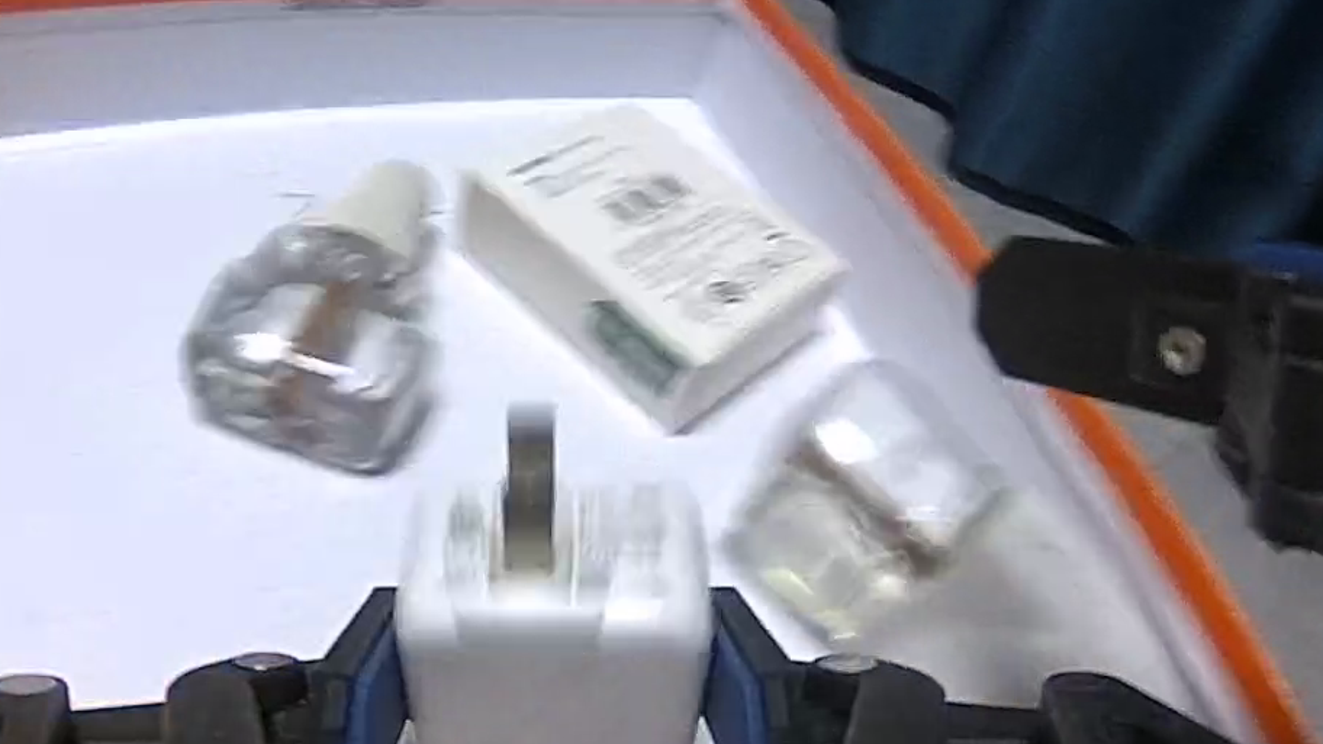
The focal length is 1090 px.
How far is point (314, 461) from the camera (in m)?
0.22
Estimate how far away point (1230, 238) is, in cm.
91.7
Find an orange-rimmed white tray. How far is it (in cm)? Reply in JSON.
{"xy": [866, 129], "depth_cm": 27.3}
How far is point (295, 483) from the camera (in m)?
0.21
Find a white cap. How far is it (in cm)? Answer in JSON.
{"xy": [385, 211], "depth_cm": 23.8}
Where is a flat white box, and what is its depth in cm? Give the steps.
Position in the image: (660, 263)
Edge pixels: (531, 150), (774, 363)
Apparent size = √((774 - 531)² + (363 - 150)²) = 323 px
Actual size ≈ 7.8 cm
Depth = focal length × actual size / apparent size = 1090 × 7.8 / 323 = 26.3 cm
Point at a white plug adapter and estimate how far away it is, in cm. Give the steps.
Position in the image: (554, 680)
Edge pixels: (398, 599), (710, 608)
Apparent size = √((710 - 398)² + (608 - 599)²) = 312 px
Actual size ≈ 3.7 cm
Depth = focal length × actual size / apparent size = 1090 × 3.7 / 312 = 12.9 cm
